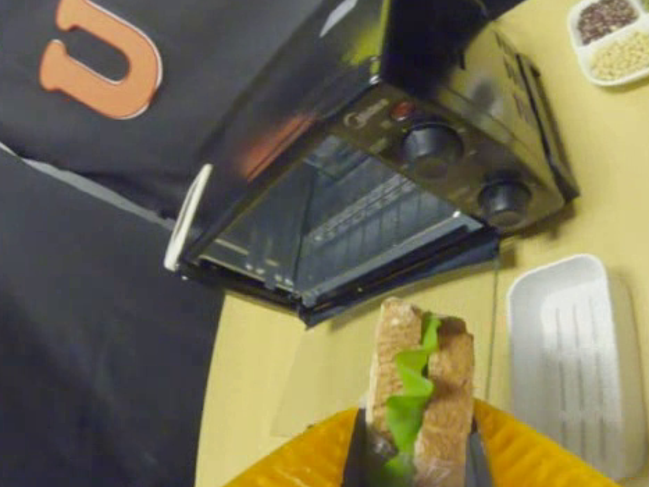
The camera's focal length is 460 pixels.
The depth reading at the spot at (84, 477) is 0.995 m.
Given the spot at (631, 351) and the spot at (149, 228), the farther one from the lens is the spot at (149, 228).
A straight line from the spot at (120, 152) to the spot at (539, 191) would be 0.924 m long.
